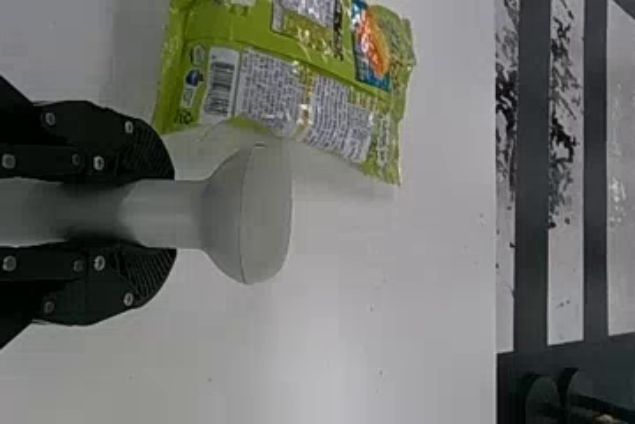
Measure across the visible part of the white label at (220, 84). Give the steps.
Real span ~ 4.8 cm
Endpoints: (215, 122), (226, 50)
Span in pixels = sqrt((226 - 215)**2 + (122 - 50)**2) = 73 px
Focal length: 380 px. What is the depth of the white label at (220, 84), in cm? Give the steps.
Distance from the camera = focal length * real span / span in pixels = 380 * 4.8 / 73 = 25.0 cm
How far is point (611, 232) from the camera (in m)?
2.45
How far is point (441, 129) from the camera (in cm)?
44.9
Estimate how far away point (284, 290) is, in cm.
33.1
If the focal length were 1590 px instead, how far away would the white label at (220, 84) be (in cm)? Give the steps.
Distance from the camera = focal length * real span / span in pixels = 1590 * 4.8 / 73 = 104.5 cm
